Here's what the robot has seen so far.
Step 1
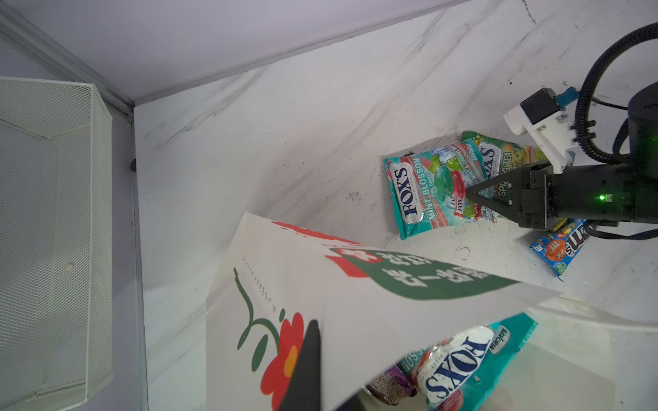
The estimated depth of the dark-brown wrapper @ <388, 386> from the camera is 8.9 inches.
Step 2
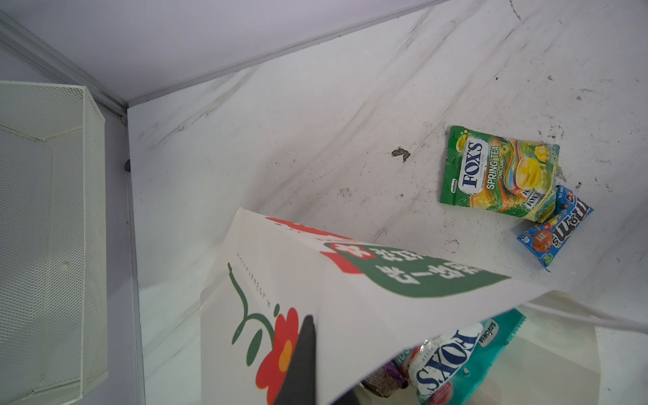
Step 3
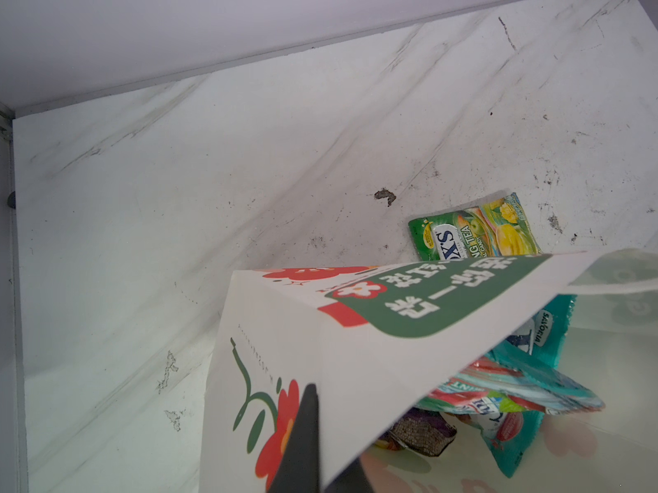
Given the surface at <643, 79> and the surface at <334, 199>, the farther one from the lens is the surface at <643, 79>.
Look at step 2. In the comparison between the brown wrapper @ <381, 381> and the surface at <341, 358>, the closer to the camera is the surface at <341, 358>.
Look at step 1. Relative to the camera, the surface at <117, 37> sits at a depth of 16.1 inches.
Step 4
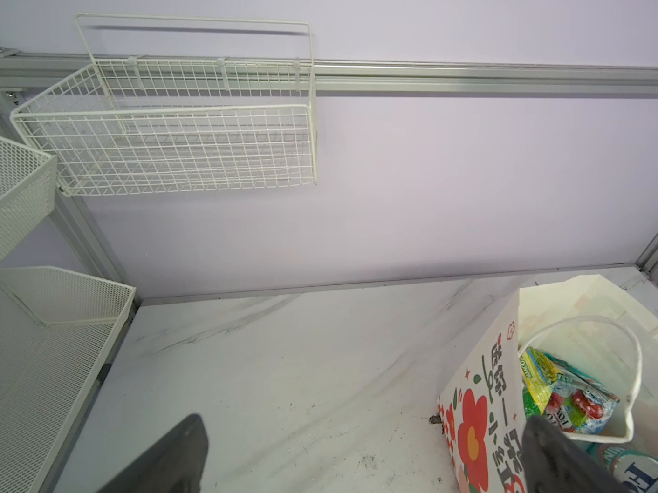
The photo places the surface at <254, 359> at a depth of 22.1 inches.
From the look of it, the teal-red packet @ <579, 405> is 11.8 inches from the camera.
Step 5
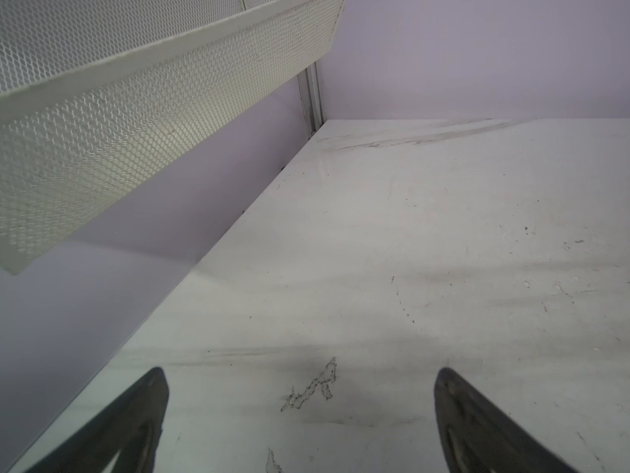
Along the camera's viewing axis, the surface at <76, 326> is 9.5 inches out.
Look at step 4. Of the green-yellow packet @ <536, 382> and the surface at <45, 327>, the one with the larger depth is the surface at <45, 327>.
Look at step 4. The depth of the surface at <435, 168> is 21.3 inches.
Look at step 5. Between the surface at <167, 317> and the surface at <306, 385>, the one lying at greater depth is the surface at <167, 317>.
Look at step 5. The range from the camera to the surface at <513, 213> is 10.4 inches.
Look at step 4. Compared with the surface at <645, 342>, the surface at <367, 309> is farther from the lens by 13.9 inches.
